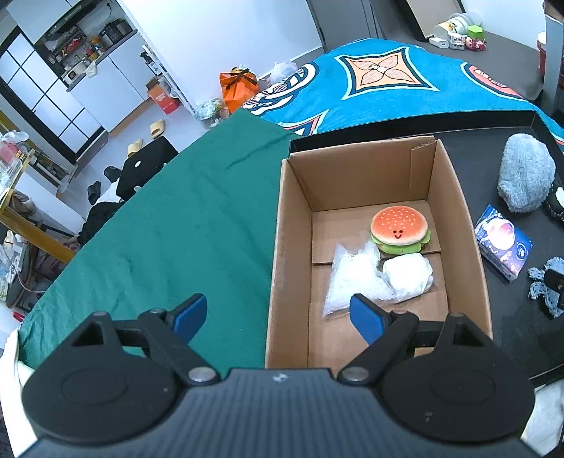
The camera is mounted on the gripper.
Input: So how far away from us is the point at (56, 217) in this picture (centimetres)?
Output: approximately 115.8 centimetres
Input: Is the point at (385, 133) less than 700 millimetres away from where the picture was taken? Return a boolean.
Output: true
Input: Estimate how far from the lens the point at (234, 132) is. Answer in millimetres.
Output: approximately 471 millimetres
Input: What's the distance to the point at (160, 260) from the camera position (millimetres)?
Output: approximately 386 millimetres
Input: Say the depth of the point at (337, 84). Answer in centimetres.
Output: approximately 43.3 centimetres
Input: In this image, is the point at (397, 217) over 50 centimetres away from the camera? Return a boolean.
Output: false
